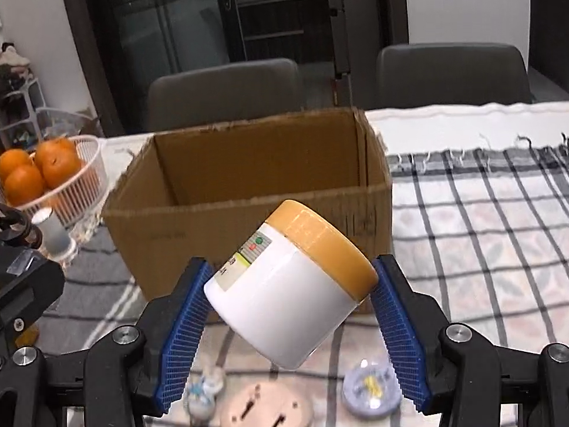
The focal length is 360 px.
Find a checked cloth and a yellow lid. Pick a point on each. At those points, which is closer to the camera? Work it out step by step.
Checked cloth: pixel (534, 247), depth ≈ 34.6 cm
Yellow lid: pixel (299, 223), depth ≈ 9.7 cm
Compare the depths: 9.7 < 34.6
Closer: yellow lid
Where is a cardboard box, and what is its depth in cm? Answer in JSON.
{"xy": [201, 188], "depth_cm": 40.9}
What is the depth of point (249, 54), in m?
3.42
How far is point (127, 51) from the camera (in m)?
1.65
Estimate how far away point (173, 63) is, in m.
1.67
